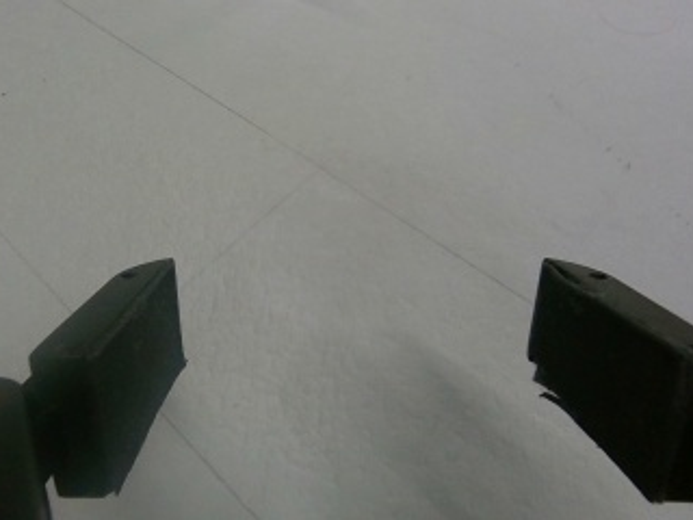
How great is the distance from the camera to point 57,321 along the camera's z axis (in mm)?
136

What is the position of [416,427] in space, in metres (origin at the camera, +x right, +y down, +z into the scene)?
(0.018, 0.044, 0.126)

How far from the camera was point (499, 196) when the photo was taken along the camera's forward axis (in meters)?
0.167

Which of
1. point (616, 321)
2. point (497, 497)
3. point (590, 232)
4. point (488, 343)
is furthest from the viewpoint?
point (590, 232)

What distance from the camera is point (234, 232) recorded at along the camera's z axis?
155 millimetres

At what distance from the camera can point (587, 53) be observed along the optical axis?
0.209 metres

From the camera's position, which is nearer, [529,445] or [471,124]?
[529,445]

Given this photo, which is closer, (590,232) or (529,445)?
(529,445)

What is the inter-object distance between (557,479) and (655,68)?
177 mm

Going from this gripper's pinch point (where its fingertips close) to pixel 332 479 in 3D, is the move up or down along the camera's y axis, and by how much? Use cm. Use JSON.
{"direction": "down", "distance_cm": 4.9}

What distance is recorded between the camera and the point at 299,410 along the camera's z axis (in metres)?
0.126

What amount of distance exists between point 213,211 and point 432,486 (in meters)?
0.107

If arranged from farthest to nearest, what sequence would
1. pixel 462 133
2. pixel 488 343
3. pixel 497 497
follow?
pixel 462 133 → pixel 488 343 → pixel 497 497

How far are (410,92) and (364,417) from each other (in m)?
0.130

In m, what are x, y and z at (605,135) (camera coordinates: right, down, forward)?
(0.097, -0.047, 0.184)

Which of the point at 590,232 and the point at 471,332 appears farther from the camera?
the point at 590,232

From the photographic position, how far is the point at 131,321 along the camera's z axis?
0.239 feet

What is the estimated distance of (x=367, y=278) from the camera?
14.8 cm

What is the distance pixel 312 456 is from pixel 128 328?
68mm

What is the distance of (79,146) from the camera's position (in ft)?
0.568

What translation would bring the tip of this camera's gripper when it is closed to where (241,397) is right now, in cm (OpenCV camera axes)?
(-3.0, 3.1, 1.4)

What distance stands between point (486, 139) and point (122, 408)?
15.6 cm

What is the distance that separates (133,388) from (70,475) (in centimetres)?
1.5

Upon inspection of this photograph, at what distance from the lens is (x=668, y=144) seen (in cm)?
18.3

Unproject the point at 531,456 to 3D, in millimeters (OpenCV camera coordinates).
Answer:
(47, 50, 124)

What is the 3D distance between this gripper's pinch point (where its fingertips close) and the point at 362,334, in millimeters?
30

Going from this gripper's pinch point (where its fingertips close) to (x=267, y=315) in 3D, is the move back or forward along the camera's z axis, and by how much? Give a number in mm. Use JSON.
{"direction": "forward", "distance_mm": 27}
